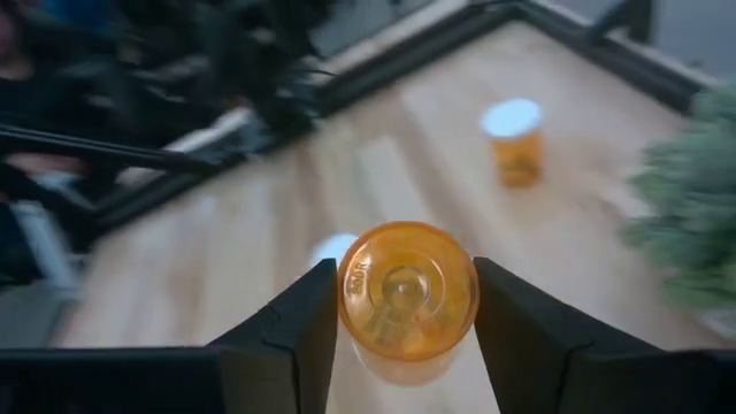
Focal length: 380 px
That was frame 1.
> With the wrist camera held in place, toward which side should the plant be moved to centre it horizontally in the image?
left
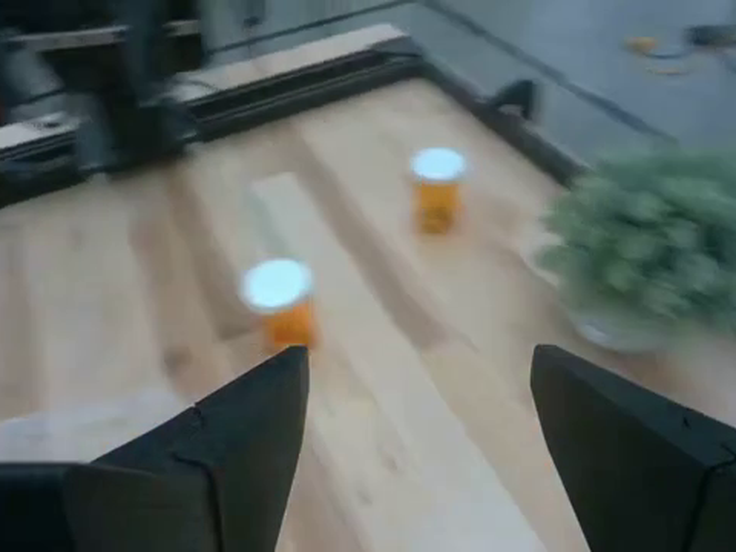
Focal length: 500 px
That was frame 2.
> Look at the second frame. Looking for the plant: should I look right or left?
right
